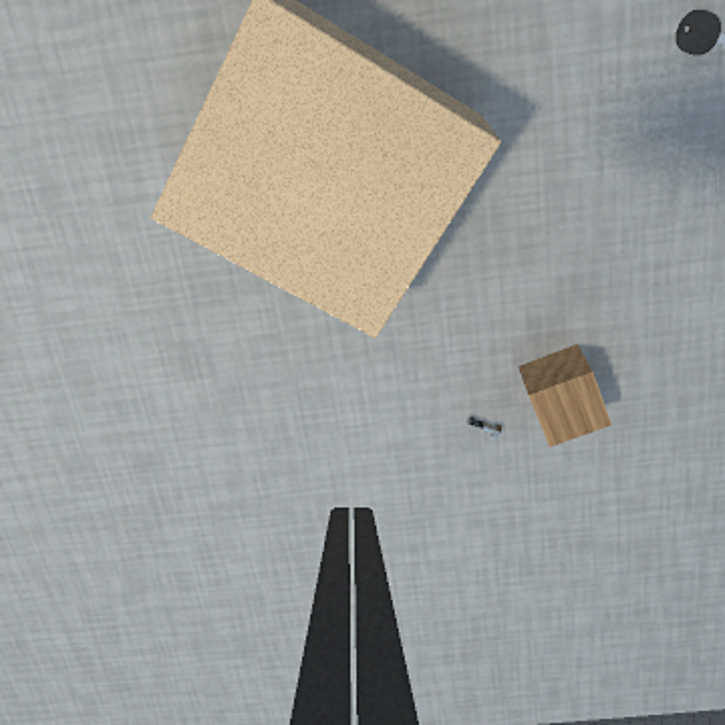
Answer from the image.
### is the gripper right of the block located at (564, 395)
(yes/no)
No.

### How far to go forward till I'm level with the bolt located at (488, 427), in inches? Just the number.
13.7

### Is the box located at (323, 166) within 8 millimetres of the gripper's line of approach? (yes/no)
No.

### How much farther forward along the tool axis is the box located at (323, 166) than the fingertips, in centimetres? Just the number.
27.4

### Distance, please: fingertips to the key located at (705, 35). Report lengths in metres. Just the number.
0.414

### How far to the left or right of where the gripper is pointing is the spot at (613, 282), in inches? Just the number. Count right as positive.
+6.9

